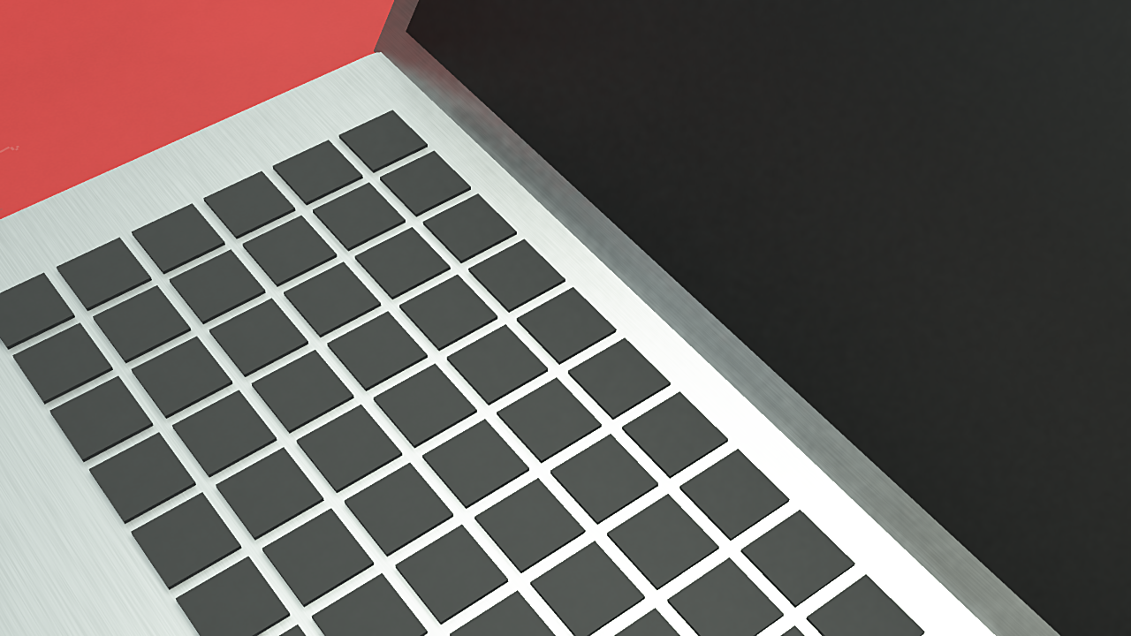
### Judge whether the spot at [185, 365] lies more than 50 centimetres away from the camera. Return a boolean.
false

### What's the distance from my viewpoint to the spot at [547, 129], in centimetres? Tell me briefly.
36.4 centimetres or so.

### How far does the spot at [697, 300] lie from the point of view of this shot, in centimetres? Tell me briefly.
Estimated at 33.6 centimetres.

### Estimate the distance between the camera and the spot at [204, 474]. [centimetres] Answer in a sentence.
The depth is 31.4 centimetres.

